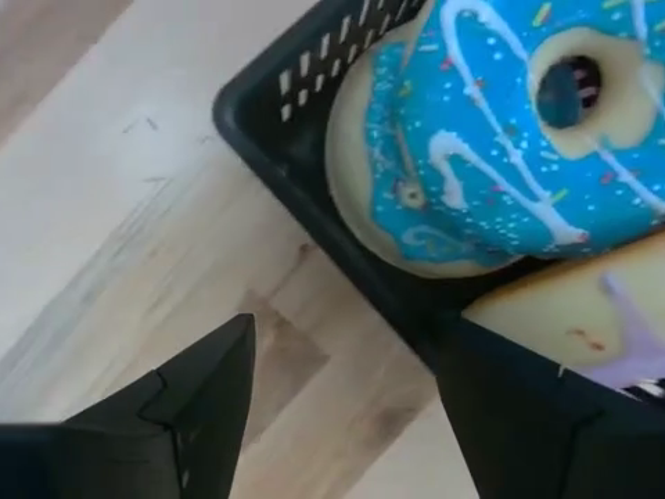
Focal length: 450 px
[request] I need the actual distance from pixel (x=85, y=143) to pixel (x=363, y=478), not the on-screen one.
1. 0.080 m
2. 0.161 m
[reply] 2. 0.161 m
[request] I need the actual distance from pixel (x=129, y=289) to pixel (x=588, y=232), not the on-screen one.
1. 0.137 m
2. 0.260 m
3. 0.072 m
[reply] 1. 0.137 m
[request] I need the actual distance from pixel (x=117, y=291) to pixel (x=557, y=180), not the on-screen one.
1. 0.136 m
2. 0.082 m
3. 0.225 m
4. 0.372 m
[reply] 1. 0.136 m
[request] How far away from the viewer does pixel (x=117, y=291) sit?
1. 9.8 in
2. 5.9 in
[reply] 2. 5.9 in
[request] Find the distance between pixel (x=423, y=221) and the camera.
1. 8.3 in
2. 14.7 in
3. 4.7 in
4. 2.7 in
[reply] 3. 4.7 in
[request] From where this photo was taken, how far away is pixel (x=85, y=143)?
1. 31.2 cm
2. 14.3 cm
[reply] 2. 14.3 cm
